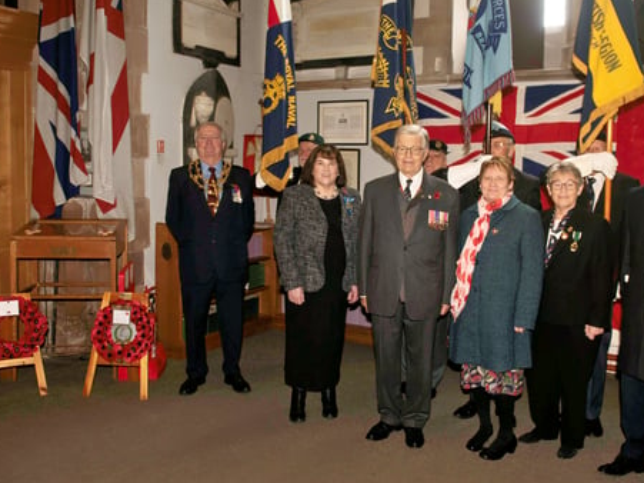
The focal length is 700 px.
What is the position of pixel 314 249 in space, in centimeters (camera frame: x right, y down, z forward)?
(-3, 4, 349)

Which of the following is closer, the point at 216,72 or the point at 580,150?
the point at 580,150

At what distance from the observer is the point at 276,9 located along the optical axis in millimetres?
4488

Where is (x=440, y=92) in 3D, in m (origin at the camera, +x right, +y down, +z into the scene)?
(0.93, -1.17, 5.37)

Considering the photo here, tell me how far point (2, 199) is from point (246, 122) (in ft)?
7.10

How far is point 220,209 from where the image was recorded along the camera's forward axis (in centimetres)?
418

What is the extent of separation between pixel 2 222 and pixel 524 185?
3367 millimetres

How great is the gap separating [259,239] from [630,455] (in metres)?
3.51

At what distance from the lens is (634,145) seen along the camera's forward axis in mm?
4582

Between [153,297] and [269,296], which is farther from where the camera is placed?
[269,296]

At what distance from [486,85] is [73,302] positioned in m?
3.34

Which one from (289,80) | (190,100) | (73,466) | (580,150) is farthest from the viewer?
(190,100)

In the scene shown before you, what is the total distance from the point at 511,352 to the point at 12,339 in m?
3.18

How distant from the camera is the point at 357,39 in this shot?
227 inches

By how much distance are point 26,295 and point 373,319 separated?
2.15 m

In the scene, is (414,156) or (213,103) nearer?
(414,156)

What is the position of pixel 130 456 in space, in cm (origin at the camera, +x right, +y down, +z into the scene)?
(-88, 99, 329)

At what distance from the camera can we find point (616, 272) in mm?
3353

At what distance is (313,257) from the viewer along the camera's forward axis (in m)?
3.50

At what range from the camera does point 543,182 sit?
12.3ft

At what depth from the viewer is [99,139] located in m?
4.98

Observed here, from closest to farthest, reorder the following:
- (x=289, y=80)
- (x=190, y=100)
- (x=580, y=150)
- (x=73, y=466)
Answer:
(x=73, y=466)
(x=580, y=150)
(x=289, y=80)
(x=190, y=100)

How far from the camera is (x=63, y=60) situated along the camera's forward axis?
4857 mm
